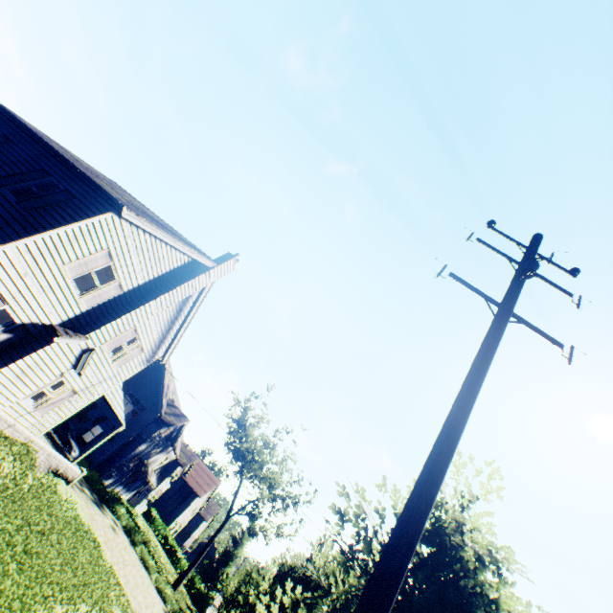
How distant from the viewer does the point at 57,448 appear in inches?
783

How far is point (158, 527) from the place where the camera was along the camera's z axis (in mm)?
44156

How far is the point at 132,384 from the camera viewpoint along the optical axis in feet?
105

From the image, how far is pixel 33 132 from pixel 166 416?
26.0m

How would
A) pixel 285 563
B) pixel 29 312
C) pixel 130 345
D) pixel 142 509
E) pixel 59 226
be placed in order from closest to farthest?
1. pixel 59 226
2. pixel 29 312
3. pixel 285 563
4. pixel 130 345
5. pixel 142 509

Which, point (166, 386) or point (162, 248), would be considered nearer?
point (162, 248)

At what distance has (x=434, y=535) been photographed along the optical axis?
4.94m

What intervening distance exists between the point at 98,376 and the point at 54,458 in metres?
5.42

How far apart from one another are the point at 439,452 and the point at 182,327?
17424 mm

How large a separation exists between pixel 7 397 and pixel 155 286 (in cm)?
683

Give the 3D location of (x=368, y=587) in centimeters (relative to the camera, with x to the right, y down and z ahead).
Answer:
(47, 212, 231)

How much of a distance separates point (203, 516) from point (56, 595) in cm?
7340

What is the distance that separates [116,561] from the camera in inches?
710

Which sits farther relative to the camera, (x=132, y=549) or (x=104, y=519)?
(x=132, y=549)

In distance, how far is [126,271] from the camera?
1317 cm

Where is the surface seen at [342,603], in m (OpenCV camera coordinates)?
(0.49, 4.09, 4.22)

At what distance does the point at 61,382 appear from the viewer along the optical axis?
567 inches

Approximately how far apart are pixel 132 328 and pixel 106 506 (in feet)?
66.8

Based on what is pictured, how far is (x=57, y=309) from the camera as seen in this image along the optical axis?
1173cm

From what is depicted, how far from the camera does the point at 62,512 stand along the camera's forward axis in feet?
50.6

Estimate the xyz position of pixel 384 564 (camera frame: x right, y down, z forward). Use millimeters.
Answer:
(609, 2013, 2391)

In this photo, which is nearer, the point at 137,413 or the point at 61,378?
the point at 61,378

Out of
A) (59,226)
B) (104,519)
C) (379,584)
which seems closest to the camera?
(379,584)
